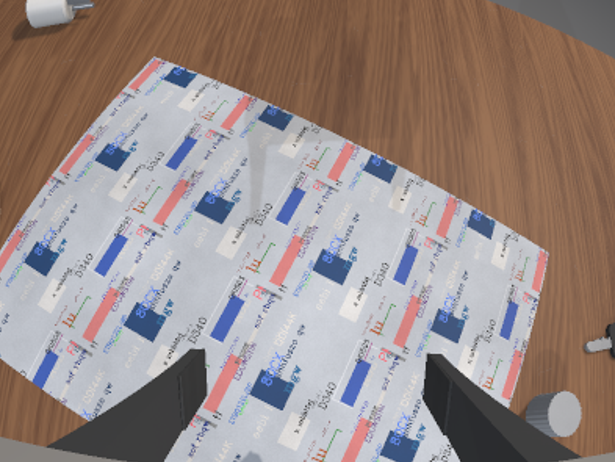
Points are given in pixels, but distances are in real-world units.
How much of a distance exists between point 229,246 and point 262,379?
0.071 metres

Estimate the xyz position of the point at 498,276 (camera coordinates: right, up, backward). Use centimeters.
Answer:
(11.5, -2.6, -24.4)

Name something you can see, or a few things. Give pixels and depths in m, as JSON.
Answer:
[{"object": "key", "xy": [614, 340], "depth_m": 0.235}, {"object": "cap", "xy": [554, 414], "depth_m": 0.192}, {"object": "charger", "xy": [57, 3], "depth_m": 0.256}]

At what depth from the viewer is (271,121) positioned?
26.3 centimetres

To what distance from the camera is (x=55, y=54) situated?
0.267 meters

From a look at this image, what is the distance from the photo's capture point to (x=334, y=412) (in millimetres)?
199

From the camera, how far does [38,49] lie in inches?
10.54

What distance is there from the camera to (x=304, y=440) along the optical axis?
191mm

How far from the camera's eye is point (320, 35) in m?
0.304

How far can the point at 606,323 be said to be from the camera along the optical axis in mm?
244

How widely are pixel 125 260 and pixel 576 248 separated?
0.287 m

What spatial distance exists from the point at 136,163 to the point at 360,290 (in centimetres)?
14.6

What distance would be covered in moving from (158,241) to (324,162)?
10.6cm

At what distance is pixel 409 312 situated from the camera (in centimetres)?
22.6

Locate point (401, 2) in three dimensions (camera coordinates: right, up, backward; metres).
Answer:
(0.079, 0.201, -0.340)
